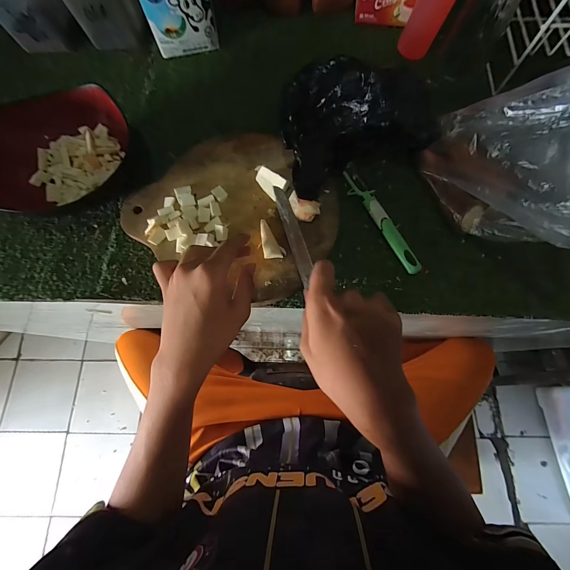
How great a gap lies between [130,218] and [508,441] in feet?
5.294

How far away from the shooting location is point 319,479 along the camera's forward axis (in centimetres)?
29.2

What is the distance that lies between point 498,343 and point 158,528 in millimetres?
1261

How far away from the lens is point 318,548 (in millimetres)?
205

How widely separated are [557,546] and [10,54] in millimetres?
2142

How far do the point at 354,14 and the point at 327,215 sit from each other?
1.284 ft

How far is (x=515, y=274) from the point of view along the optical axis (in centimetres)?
36.1

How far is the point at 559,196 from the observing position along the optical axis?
244 mm

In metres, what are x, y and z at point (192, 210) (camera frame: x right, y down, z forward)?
(-0.116, -0.093, 0.361)

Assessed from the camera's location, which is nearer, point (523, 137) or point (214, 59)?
point (523, 137)

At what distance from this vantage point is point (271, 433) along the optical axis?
0.487 meters

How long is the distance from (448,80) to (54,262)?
0.632 metres

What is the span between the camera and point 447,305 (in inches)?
13.76

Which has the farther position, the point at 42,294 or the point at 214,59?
the point at 214,59

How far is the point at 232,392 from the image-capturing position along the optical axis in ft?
1.726

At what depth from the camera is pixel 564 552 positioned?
1114 millimetres

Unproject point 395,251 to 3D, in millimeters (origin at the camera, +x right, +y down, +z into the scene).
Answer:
(137, -42, 359)

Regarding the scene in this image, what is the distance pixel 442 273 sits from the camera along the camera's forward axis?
36.0 cm

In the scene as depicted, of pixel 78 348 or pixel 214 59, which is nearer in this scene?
pixel 214 59

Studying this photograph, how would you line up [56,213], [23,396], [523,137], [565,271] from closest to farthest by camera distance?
1. [523,137]
2. [565,271]
3. [56,213]
4. [23,396]

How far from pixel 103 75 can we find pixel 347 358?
0.590 metres

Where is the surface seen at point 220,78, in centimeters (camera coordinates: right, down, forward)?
(-10.6, -33.9, 47.4)

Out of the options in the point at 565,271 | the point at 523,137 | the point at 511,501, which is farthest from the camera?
the point at 511,501
